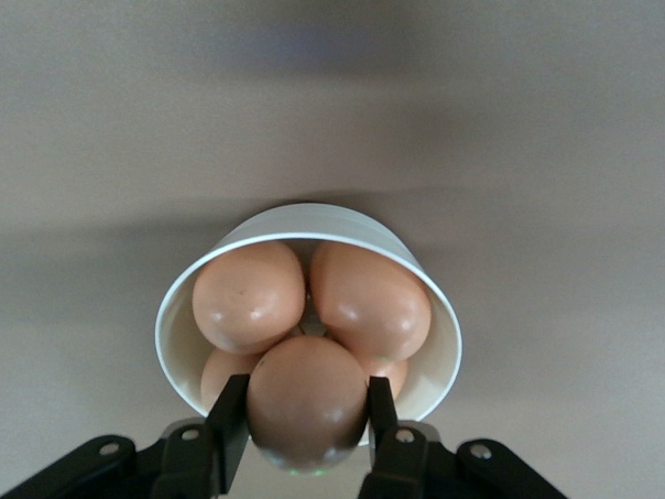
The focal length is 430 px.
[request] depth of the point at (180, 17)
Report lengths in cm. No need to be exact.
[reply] 15 cm
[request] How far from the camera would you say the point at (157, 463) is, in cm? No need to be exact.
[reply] 11 cm
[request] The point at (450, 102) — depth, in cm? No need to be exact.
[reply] 16 cm
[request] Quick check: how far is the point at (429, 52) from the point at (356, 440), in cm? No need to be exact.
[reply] 13 cm
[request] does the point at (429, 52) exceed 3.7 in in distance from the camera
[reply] yes
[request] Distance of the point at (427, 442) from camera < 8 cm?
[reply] no
